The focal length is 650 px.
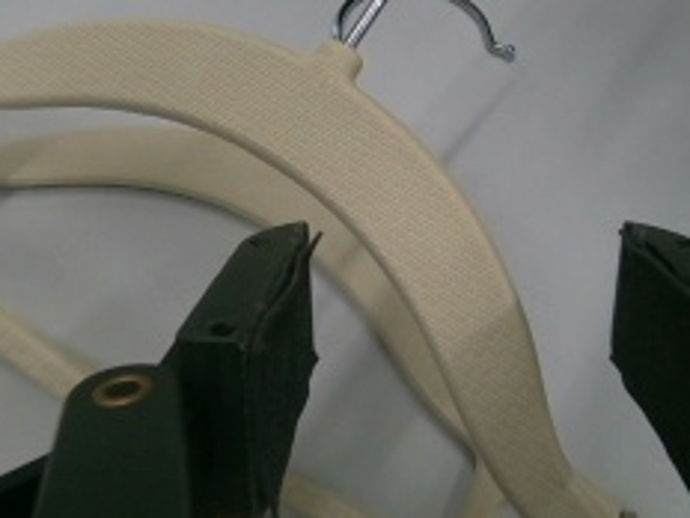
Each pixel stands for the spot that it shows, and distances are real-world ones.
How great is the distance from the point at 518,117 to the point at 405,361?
0.079m

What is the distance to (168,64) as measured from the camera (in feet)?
0.342

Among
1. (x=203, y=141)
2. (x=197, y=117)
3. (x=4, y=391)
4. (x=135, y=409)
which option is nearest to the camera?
(x=135, y=409)

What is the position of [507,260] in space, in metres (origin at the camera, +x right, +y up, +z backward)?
(0.039, 0.000, -0.154)

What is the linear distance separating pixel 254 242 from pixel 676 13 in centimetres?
17.6

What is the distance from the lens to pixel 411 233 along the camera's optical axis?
0.087 m

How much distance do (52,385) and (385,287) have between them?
0.071m

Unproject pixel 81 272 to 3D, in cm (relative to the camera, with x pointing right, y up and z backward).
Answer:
(-5.8, -0.3, -14.8)

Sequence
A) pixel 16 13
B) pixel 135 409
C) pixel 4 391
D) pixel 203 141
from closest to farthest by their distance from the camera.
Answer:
pixel 135 409, pixel 4 391, pixel 203 141, pixel 16 13

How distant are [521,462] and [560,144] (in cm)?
10.5

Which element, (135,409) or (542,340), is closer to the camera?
(135,409)

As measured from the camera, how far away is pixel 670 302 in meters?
0.080

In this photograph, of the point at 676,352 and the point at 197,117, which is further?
the point at 197,117

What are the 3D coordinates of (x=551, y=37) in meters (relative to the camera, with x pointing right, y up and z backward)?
(0.063, 0.067, -0.189)

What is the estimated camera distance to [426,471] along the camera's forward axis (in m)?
0.131

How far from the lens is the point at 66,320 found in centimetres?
14.3

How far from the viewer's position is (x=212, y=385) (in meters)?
0.069

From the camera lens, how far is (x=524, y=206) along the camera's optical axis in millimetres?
161

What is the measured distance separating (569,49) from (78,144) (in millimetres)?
139

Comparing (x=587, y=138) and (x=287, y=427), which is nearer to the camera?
(x=287, y=427)

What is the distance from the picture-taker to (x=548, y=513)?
9.5 centimetres

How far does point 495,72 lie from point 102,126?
0.351ft

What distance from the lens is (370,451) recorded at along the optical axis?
0.133m
